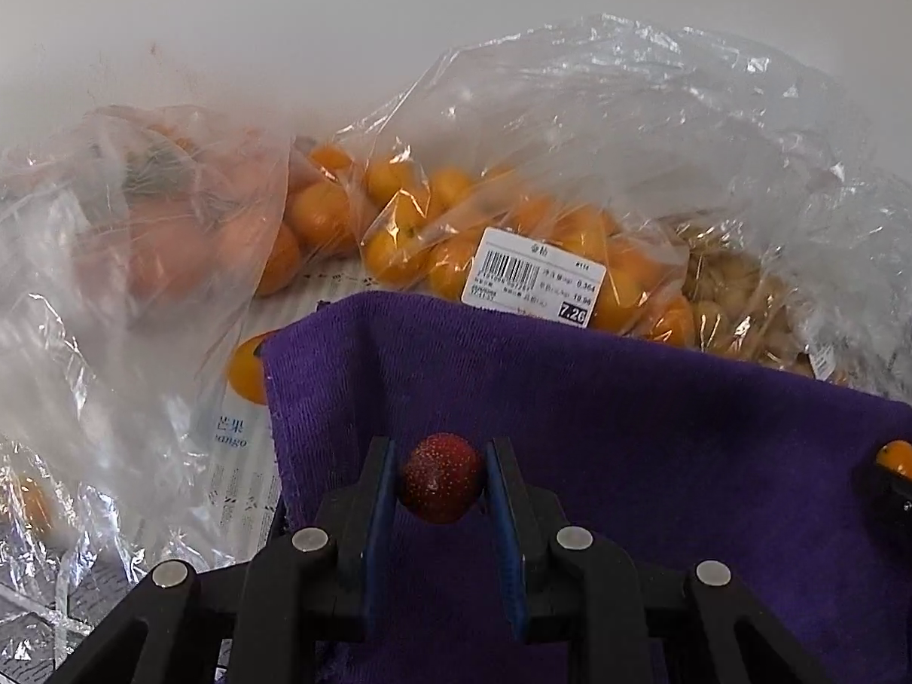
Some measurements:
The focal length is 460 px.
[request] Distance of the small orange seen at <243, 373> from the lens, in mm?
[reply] It's 177mm away.
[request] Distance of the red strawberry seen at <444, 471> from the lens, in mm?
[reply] It's 105mm away.
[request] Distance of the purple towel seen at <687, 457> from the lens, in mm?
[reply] It's 169mm away.
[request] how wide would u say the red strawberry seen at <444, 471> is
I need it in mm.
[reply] 19mm, roughly.
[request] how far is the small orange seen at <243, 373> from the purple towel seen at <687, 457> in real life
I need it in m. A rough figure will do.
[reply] Roughly 0.19m.
